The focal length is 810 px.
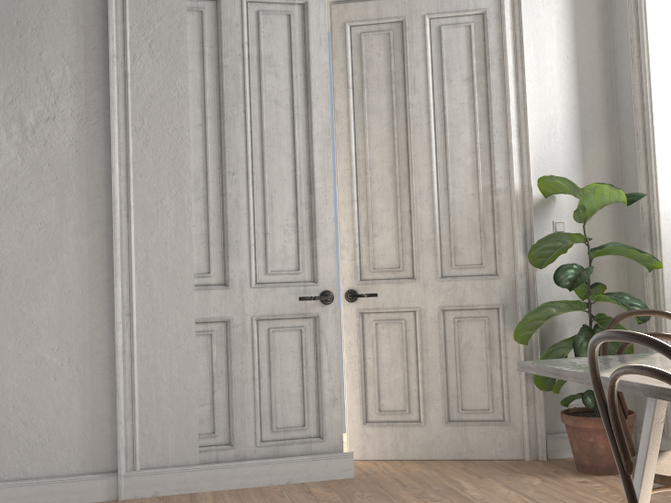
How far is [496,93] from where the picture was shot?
4839 mm

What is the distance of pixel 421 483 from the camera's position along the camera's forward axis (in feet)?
14.0

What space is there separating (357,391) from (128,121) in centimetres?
206

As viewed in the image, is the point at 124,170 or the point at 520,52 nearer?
the point at 124,170

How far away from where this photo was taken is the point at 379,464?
476cm

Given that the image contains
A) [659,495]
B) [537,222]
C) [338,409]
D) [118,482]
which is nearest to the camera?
[659,495]

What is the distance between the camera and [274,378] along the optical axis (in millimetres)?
4461

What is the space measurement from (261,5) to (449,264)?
186 cm

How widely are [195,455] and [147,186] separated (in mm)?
1444

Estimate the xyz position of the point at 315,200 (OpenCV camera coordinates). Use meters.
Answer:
(-0.11, -0.28, 4.54)

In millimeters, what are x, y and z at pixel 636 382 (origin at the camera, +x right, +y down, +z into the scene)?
(724, 314, 1960)

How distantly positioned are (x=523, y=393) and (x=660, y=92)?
74.7 inches

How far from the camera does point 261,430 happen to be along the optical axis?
4.43 metres

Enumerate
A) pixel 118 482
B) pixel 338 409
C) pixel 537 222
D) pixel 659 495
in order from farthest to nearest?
pixel 537 222, pixel 338 409, pixel 118 482, pixel 659 495

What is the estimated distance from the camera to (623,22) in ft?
16.0

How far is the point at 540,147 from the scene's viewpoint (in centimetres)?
485

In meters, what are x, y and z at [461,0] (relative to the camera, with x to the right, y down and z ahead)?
(0.76, -1.52, 4.90)

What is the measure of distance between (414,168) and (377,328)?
99 centimetres

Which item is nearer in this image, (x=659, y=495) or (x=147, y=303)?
(x=659, y=495)

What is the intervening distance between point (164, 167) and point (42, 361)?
1.18 m

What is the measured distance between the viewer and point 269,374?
4.46 meters

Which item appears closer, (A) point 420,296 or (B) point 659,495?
(B) point 659,495

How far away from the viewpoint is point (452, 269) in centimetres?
487
